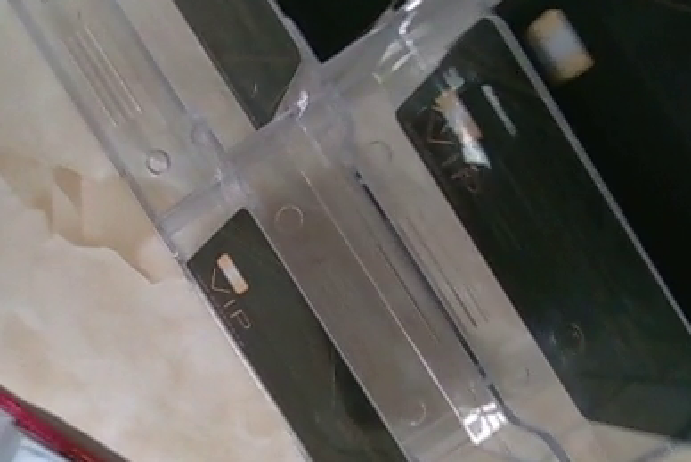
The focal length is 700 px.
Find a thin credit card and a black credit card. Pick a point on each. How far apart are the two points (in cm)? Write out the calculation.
Thin credit card: pixel (661, 75), depth ≈ 11.1 cm
Black credit card: pixel (545, 231), depth ≈ 14.0 cm
Offset across the image ≈ 2.3 cm
Depth offset = 14.0 - 11.1 = 2.9 cm
Distance = √(offset across the image² + depth offset²) = √(2.3² + 2.9²) = 3.7 cm
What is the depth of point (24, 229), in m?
0.216
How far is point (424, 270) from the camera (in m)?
0.209
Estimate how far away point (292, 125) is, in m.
0.205
